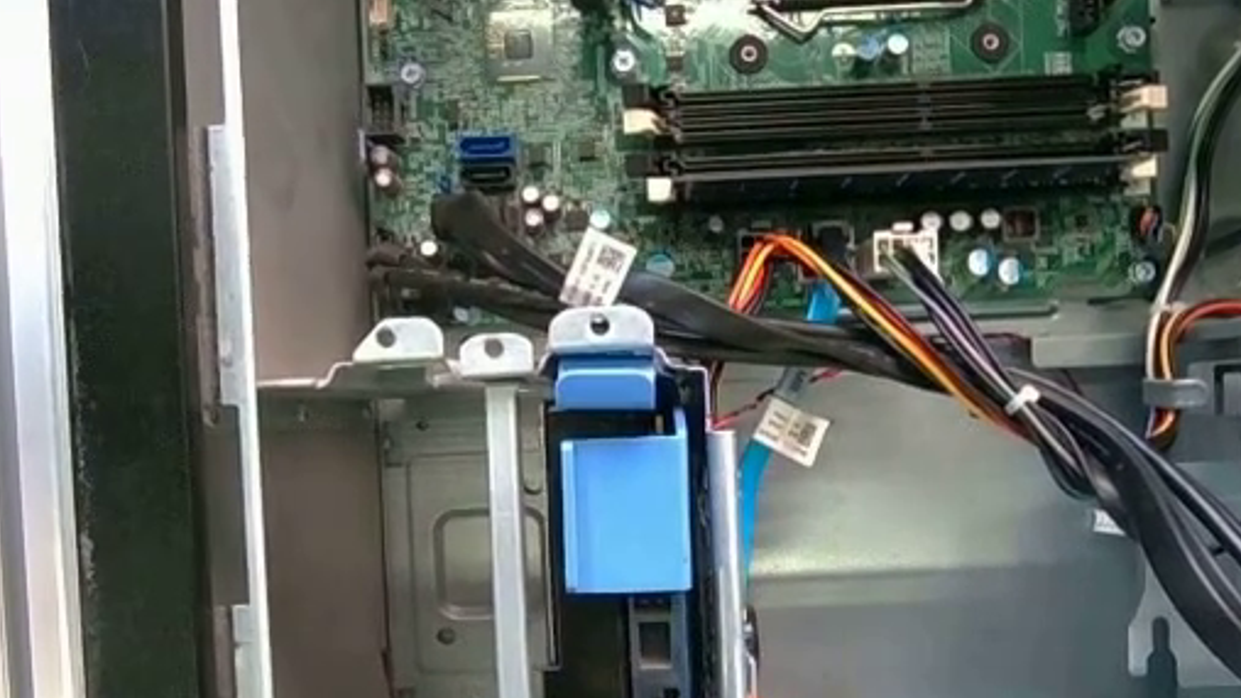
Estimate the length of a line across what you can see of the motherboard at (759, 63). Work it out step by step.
Physical size ≈ 24.5 cm
Edge pixels: (365, 63), (1151, 63)
Apparent size = 1151 - 365 = 786 px
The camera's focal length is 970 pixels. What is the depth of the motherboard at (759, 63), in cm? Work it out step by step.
Distance = focal length · physical size / apparent size = 970 · 24.5 / 786 = 30.2 cm
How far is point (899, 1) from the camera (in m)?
0.300
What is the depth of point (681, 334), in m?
0.240
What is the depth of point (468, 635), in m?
0.319
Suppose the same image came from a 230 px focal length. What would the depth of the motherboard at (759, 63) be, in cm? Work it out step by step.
Distance = focal length · physical size / apparent size = 230 · 24.5 / 786 = 7.2 cm
